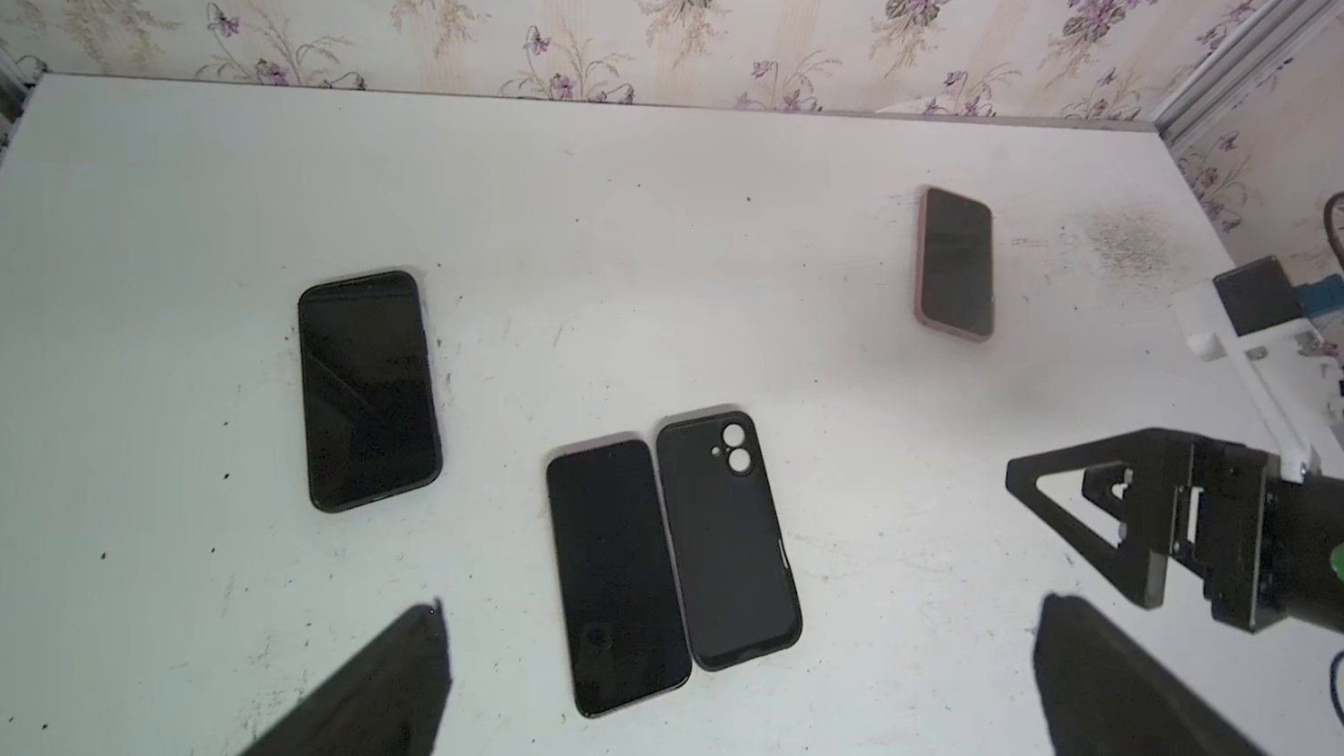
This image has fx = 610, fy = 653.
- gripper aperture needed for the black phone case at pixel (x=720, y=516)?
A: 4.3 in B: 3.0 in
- B
